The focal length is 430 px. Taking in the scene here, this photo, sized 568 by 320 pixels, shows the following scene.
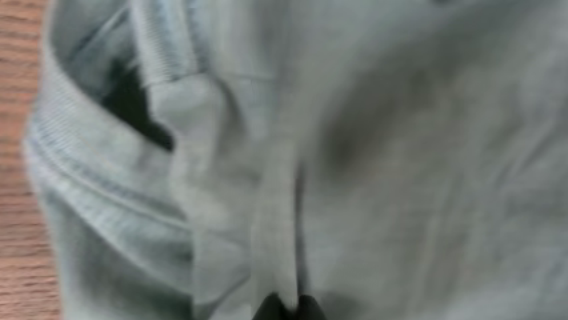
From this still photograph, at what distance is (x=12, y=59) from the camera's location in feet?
0.308

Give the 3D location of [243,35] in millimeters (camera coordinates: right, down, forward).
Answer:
(-9, -27, 94)

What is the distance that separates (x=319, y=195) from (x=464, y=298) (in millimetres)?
49

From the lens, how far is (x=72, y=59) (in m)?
0.086

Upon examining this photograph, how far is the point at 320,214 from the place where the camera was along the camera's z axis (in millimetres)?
104

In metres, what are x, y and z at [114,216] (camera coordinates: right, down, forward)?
(-0.037, 0.012, 0.096)

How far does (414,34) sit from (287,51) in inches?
1.14

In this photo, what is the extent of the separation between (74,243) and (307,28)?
7.0cm

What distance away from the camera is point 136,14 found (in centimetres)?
8.7

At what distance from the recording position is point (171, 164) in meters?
0.094

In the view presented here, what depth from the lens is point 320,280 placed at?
4.21 inches

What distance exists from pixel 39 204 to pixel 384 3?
9.2 cm

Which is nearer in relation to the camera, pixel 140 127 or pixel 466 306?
pixel 140 127

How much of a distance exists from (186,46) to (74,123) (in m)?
0.027

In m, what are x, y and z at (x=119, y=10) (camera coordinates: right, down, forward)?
(-0.033, -0.030, 0.088)

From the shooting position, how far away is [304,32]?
0.096 meters

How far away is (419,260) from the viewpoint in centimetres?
10.9

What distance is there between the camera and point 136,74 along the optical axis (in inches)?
3.58

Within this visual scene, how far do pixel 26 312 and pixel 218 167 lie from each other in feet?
0.210
